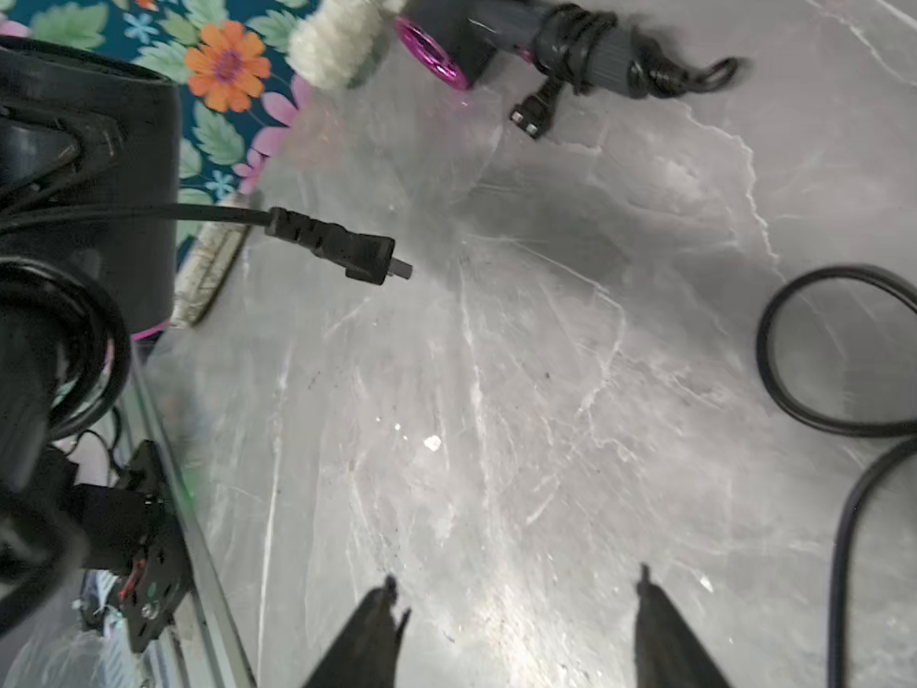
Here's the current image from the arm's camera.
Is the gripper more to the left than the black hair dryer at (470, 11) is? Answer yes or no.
No

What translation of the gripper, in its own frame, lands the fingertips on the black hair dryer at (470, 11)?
Left 2.5 centimetres, up 10.1 centimetres, forward 39.5 centimetres

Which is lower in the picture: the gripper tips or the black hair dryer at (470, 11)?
The gripper tips

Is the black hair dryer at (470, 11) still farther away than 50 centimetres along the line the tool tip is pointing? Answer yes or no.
No

